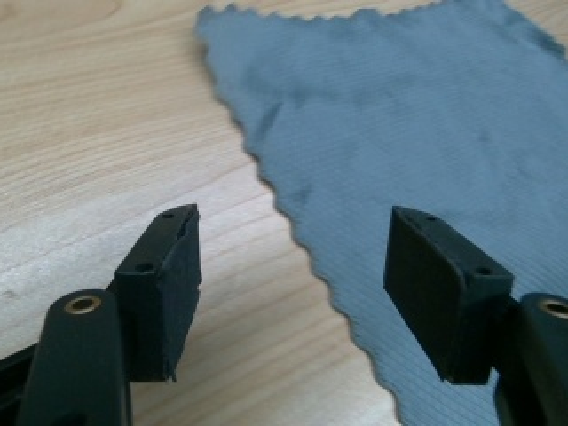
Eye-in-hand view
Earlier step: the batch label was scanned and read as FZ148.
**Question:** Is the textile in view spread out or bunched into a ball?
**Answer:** The textile is spread out mostly flat, with a few slight wrinkles.

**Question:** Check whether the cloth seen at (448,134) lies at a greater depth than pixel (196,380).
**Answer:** Yes

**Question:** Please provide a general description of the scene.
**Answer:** A blue-grey cloth with a scalloped edge rests on a light wood-grain surface. Two dark gripper fingers extend into view from the lower left and lower right, with a gap between them.

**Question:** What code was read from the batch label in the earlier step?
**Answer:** FZ148

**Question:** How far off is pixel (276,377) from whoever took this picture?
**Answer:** ~11.8 cm

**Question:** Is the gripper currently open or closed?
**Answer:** It is open.

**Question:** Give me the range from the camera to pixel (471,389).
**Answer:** ~13.3 cm

